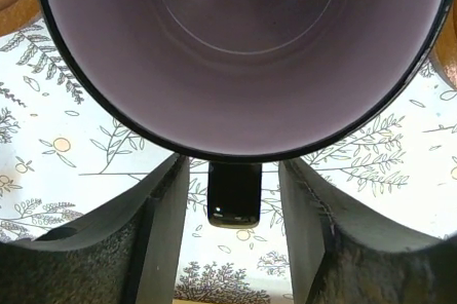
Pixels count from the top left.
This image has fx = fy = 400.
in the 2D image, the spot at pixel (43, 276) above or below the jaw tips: Below.
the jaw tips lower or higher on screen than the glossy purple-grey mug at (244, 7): Lower.
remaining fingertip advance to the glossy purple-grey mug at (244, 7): 2.1 inches.
